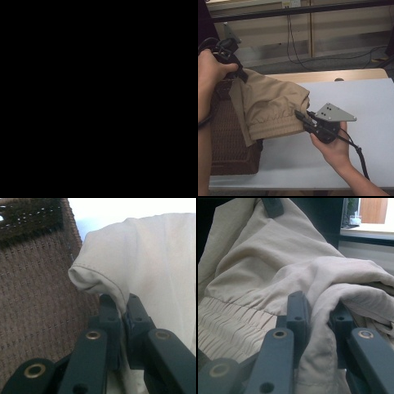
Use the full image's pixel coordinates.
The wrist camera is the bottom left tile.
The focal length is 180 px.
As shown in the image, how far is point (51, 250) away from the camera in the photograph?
1.113 ft

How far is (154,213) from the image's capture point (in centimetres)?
37.2

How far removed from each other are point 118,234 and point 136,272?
0.030 meters

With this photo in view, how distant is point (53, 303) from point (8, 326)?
0.305ft

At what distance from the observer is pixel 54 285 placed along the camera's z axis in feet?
1.120

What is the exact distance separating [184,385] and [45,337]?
0.323m

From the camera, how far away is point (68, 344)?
1.137 ft

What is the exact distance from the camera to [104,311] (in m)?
0.089

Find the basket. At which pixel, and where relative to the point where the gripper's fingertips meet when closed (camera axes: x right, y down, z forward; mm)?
[1,304], offset (-191, 9, 215)

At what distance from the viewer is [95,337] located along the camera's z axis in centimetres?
7.2

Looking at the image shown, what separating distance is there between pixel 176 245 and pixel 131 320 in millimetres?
124

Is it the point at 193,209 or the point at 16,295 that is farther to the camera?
the point at 193,209

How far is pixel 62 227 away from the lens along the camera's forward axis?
339 mm

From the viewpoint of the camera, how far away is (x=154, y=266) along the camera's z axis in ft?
0.472

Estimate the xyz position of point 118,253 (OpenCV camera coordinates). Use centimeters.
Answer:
(1.2, -2.4, 10.2)

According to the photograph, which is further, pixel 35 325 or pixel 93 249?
pixel 35 325

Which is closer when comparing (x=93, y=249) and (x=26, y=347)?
(x=93, y=249)

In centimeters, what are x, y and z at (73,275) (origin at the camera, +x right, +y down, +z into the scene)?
(-1.3, -1.1, 9.7)

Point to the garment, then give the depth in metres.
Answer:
[103, 281], 0.091 metres
